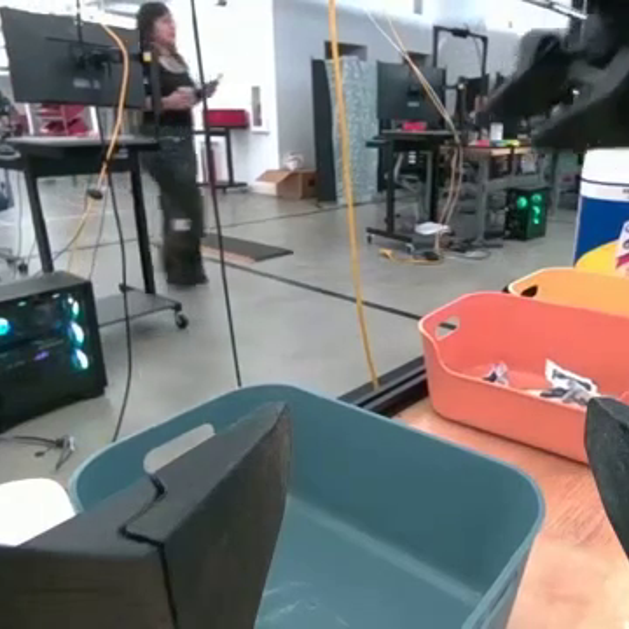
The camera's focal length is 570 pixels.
I'm aiming for the orange bin seen at (x=628, y=352): left or right from here? Answer in a sentence.
Pretty sure it's right.
Report the distance the teal bin seen at (x=414, y=514) lies ahead of the fingertips along the gripper's heading. Report lengths in inches. Tell me briefly.
Close to 6.3in.
How far ahead of the fingertips, in the direction they point, is the orange bin seen at (x=628, y=352)? Report lengths in inches. Tell me briefly.
Estimated 14.4in.
